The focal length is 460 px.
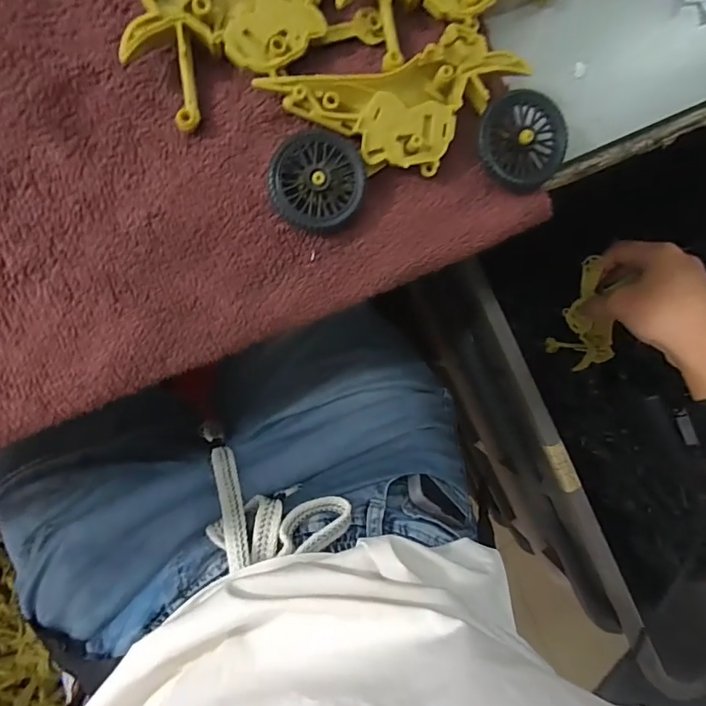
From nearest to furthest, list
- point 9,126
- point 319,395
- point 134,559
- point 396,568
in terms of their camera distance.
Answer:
1. point 9,126
2. point 396,568
3. point 134,559
4. point 319,395

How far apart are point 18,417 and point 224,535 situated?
0.157 m

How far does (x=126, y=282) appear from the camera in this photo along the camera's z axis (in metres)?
0.180

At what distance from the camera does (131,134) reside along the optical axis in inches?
7.05

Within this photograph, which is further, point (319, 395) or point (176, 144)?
point (319, 395)

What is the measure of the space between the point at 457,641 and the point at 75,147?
0.869 feet

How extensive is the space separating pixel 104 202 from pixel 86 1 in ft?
0.249

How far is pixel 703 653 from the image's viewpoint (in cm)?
39.9

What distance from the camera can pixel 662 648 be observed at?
41.0 cm

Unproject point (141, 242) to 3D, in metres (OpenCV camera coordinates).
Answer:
(-0.082, -0.043, 0.180)

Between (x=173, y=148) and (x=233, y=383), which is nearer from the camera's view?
(x=173, y=148)

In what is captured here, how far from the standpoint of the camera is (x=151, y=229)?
0.592 feet

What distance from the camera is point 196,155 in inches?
7.15

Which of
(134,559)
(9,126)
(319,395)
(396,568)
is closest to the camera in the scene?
(9,126)

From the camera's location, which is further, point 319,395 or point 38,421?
point 319,395

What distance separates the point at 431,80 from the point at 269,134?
7.0 centimetres

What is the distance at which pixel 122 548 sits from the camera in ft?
1.045

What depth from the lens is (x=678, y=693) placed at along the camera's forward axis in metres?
0.395

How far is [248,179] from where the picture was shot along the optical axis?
0.609 ft

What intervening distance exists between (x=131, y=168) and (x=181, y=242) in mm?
34

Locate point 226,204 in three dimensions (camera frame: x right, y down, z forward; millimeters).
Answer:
(-50, -59, 184)

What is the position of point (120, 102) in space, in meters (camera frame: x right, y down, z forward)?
(-0.090, -0.097, 0.179)

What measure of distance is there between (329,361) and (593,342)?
0.769 ft
